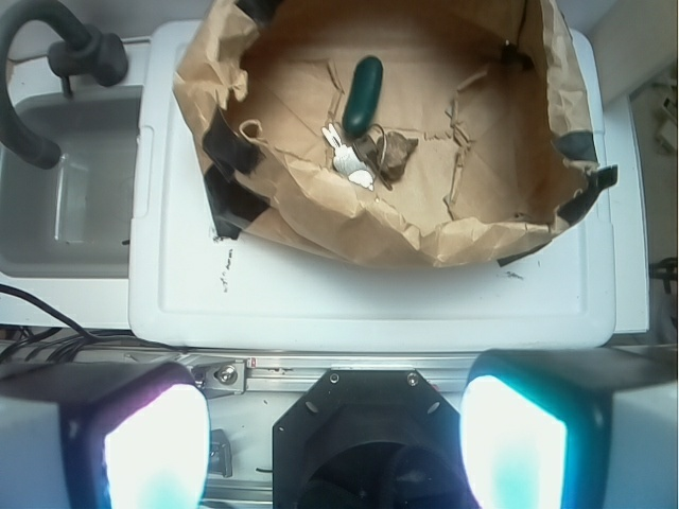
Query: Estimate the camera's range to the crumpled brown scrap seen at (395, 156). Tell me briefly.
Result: The crumpled brown scrap seen at (395, 156) sits about 10.8 in away.
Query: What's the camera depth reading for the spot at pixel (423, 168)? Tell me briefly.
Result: Looks like 11.3 in.
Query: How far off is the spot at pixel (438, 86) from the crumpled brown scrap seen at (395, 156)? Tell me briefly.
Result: 3.2 in
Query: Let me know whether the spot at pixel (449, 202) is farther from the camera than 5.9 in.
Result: Yes
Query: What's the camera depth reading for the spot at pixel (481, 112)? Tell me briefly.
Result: Around 11.3 in.
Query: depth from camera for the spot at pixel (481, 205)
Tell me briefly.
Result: The camera is 11.0 in from the spot at pixel (481, 205).
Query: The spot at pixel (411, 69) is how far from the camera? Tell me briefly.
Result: It's 11.6 in away.
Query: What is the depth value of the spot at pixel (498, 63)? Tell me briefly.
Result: About 11.1 in.
